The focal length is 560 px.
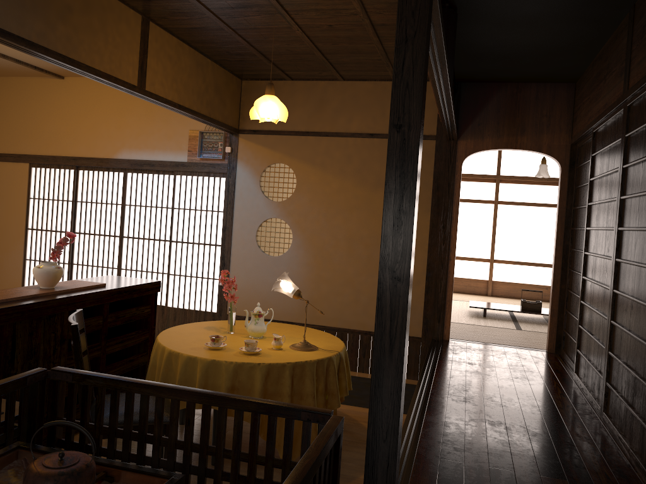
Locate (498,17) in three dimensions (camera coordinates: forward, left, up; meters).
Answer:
(3.80, -1.19, 1.42)

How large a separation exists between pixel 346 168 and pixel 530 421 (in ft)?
10.6

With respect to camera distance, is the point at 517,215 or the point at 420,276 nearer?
the point at 420,276

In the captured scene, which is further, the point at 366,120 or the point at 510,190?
the point at 510,190

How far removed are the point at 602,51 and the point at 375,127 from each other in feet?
7.30

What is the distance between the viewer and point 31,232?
22.6ft

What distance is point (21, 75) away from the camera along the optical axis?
682 centimetres

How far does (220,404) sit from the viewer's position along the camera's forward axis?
6.40 ft

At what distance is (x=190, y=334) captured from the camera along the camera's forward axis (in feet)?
13.0

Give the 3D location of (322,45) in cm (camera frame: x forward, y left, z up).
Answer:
(476, 1, 154)

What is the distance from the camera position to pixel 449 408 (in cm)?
353

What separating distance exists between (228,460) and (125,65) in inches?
113

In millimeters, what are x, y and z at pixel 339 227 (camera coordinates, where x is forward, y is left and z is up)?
(5889, -169, -21)

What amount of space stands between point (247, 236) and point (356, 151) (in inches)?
59.4

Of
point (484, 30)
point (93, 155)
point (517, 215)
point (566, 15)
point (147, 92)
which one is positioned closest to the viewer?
point (566, 15)

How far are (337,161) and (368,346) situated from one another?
1.96 metres

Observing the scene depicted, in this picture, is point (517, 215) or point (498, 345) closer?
point (498, 345)

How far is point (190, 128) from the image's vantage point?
6324mm

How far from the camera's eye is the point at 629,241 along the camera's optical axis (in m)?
3.25

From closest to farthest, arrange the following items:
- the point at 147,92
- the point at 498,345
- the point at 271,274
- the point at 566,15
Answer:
the point at 566,15 → the point at 147,92 → the point at 498,345 → the point at 271,274

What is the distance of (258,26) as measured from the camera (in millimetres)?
4377

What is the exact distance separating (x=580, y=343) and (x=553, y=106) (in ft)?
7.56

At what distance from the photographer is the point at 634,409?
2.93m
